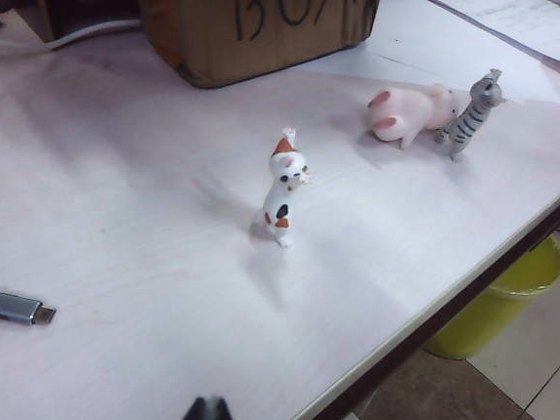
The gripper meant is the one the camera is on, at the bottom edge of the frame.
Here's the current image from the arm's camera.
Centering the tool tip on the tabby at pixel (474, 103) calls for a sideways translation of fourteen centimetres right.
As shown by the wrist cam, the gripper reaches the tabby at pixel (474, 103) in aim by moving up.
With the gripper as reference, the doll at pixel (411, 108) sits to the right.
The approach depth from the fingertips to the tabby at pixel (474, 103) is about twenty-two centimetres.
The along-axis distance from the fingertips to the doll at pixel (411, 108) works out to twenty-four centimetres.
